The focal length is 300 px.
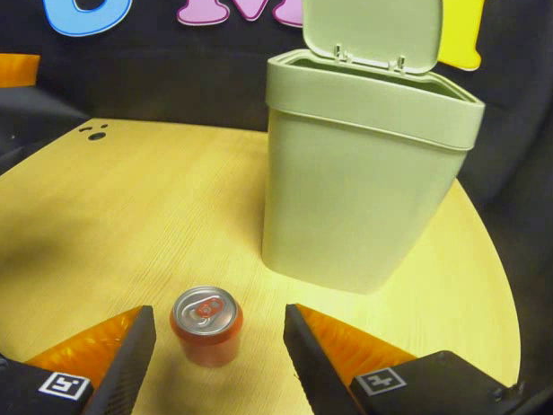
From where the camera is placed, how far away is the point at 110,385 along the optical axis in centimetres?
6.6

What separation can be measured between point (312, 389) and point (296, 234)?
225mm

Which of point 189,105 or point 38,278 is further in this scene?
point 189,105

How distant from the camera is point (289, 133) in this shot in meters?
0.238

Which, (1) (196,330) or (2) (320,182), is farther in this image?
(2) (320,182)

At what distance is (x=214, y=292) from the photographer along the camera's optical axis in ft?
0.678

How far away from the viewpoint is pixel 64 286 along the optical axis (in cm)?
29.8

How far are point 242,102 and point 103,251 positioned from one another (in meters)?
0.497

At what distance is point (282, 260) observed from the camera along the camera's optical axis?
353 millimetres

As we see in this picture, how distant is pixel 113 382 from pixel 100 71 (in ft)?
2.712

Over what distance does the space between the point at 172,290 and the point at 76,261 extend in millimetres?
159

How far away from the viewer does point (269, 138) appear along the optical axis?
265 millimetres

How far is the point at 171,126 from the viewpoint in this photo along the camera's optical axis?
0.760 metres

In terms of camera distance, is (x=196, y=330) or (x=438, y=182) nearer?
(x=196, y=330)

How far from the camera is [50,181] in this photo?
495 millimetres

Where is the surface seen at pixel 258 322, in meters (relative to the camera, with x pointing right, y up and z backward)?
(-0.014, -0.148, -0.305)

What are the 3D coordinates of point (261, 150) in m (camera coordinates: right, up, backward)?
(-0.032, 0.149, -0.661)
